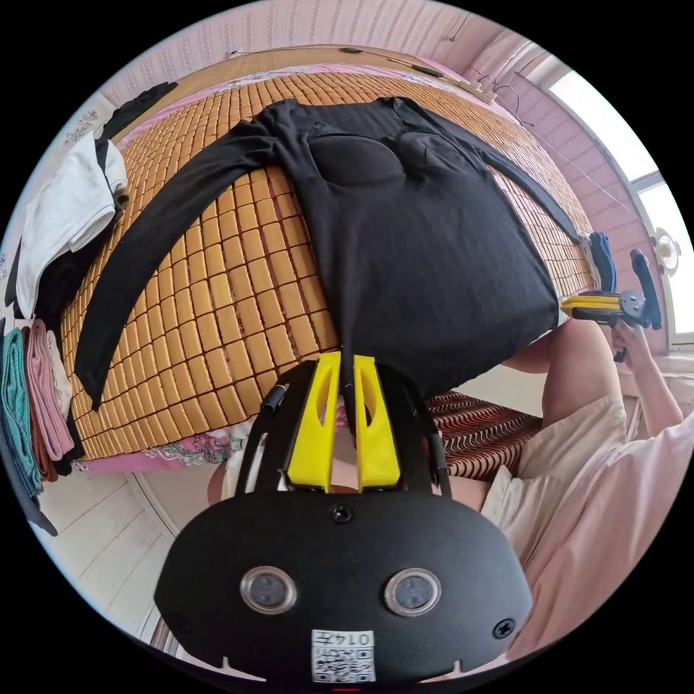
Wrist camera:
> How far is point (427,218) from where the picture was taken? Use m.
About 0.201 meters.
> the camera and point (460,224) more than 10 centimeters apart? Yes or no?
Yes.
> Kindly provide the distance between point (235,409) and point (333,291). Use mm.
About 148 millimeters.
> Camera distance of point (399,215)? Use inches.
About 7.7 inches.
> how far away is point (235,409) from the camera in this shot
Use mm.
About 174 millimeters.
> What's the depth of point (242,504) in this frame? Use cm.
About 4.5 centimeters.
